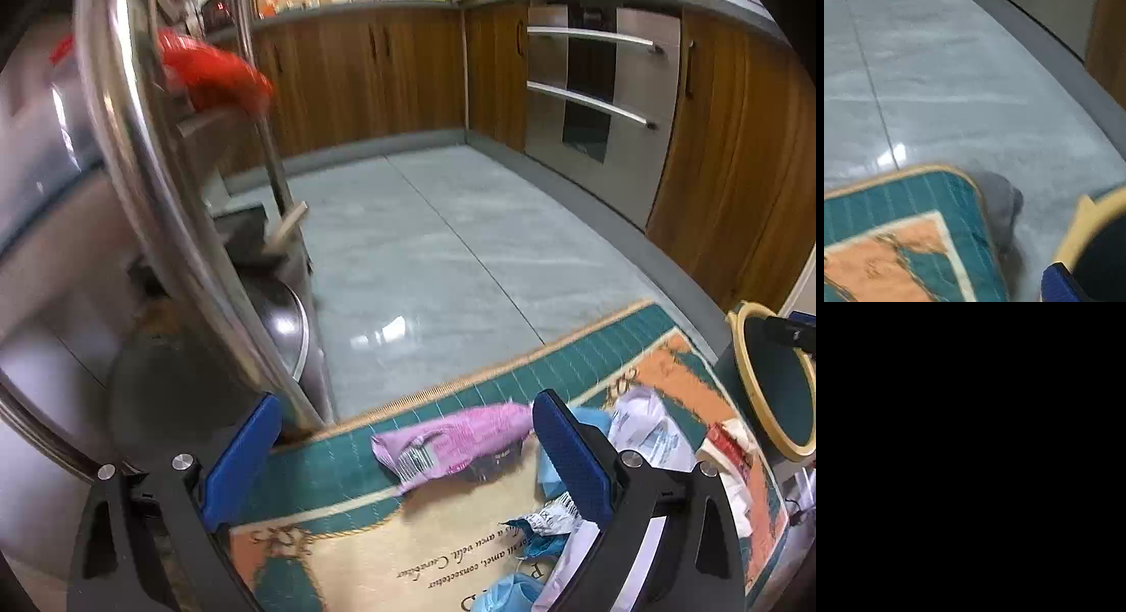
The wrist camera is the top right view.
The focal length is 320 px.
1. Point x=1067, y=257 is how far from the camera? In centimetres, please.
around 21.5 centimetres
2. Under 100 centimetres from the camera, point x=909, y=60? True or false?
true
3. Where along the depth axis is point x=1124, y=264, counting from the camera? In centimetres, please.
around 31.8 centimetres
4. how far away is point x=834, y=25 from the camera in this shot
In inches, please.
around 40.1 inches
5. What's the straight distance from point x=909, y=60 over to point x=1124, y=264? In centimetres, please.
around 72.4 centimetres
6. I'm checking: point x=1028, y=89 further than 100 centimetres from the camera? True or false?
false
